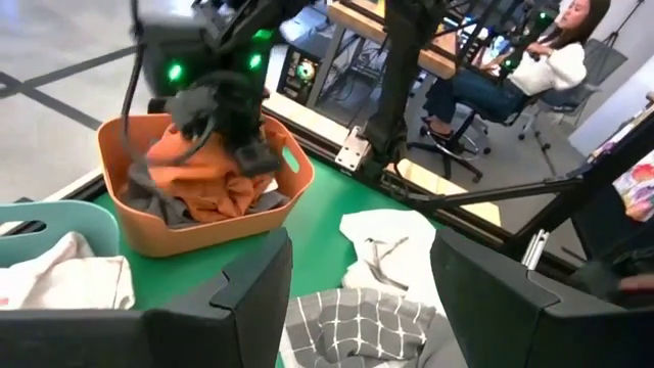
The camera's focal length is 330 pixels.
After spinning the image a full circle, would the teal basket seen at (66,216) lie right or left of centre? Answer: Left
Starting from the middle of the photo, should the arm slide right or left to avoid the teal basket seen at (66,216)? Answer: Right
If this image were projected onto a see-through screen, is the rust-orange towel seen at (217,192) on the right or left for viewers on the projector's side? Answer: Left
